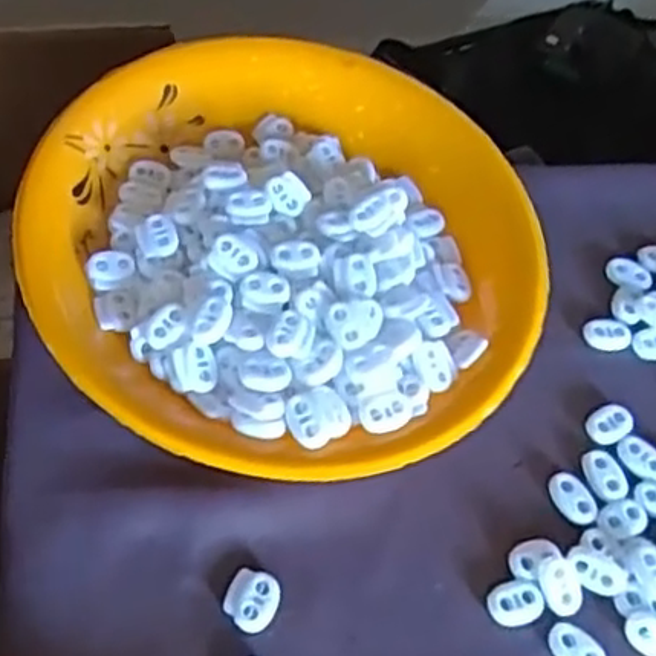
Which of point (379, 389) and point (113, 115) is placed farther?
point (113, 115)

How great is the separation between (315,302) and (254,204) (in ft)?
0.20

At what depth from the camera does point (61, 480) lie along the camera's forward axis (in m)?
0.37

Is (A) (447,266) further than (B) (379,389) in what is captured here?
Yes

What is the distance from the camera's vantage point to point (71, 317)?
0.38 metres

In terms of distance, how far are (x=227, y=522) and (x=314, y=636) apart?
5.4 cm

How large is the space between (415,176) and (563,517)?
17.9 cm

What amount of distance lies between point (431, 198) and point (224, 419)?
0.17 meters

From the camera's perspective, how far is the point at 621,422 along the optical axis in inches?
17.37

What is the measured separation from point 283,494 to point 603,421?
15.4 cm

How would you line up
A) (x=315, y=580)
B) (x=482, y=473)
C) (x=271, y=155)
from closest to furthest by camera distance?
(x=315, y=580) < (x=482, y=473) < (x=271, y=155)

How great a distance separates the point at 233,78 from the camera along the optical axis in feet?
1.57

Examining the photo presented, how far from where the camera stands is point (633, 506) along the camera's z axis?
1.382 ft

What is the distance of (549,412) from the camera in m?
0.44

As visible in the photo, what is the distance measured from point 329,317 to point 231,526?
9.6cm

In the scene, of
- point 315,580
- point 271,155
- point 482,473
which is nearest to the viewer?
point 315,580

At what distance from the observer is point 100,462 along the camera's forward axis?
38.2 cm

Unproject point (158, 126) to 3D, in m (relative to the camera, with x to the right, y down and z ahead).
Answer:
(-0.092, -0.109, 0.463)

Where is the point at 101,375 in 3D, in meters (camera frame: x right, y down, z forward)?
(-0.096, 0.019, 0.374)

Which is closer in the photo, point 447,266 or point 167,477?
point 167,477

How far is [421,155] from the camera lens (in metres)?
0.48

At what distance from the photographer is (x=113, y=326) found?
0.39 metres

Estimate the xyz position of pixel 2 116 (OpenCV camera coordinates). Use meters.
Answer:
(-0.350, -0.225, 0.897)
